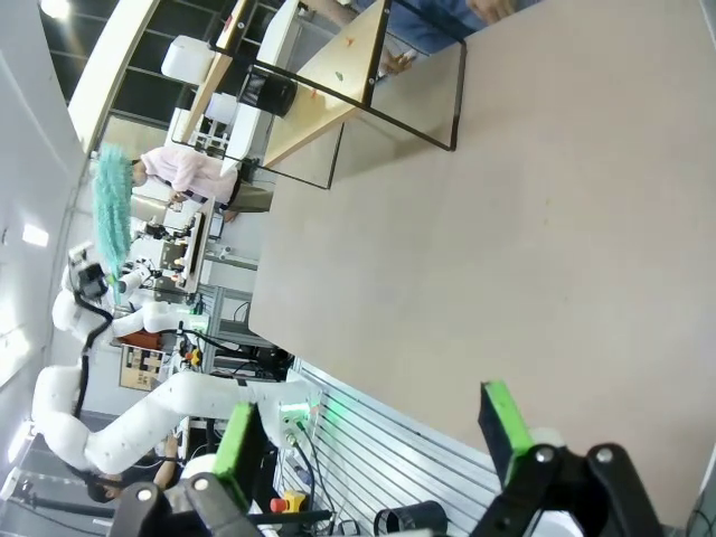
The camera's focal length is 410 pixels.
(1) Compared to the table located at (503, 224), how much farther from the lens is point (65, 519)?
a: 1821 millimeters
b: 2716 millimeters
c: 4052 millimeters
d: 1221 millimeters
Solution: a
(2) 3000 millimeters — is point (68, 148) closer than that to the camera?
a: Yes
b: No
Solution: b
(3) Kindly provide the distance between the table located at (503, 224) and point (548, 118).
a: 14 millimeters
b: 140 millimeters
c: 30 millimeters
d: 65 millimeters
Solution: b
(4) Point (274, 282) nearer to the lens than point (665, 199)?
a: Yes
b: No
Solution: b
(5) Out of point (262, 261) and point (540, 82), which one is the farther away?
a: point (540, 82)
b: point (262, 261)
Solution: b
